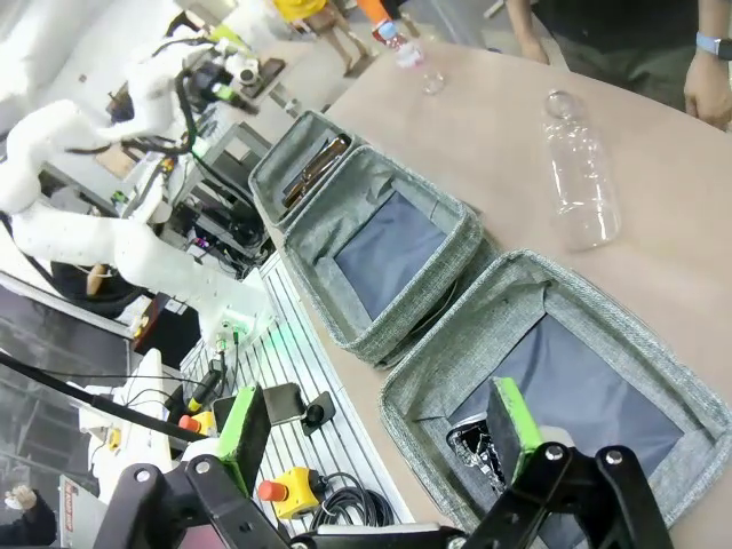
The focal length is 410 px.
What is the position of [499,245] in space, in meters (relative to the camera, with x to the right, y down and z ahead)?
(0.169, -0.048, 0.512)

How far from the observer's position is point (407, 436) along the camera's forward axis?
385mm

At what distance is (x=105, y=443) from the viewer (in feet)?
3.59

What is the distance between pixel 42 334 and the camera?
2.58 metres

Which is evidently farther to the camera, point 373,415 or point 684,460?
point 373,415

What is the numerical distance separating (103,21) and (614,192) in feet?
19.71

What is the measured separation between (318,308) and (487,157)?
1.106ft

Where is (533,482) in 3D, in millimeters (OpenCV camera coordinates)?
(40, 48, 87)

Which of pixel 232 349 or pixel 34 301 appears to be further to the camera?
pixel 34 301

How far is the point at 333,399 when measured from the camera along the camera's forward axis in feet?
2.50

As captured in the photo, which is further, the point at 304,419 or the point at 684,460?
the point at 304,419

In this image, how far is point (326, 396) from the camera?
774 millimetres

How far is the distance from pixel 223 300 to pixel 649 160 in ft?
3.04

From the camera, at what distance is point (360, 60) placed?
348.1cm

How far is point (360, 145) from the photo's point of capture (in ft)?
2.25

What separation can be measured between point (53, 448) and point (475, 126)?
293.3 cm

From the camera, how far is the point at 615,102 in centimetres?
47.7
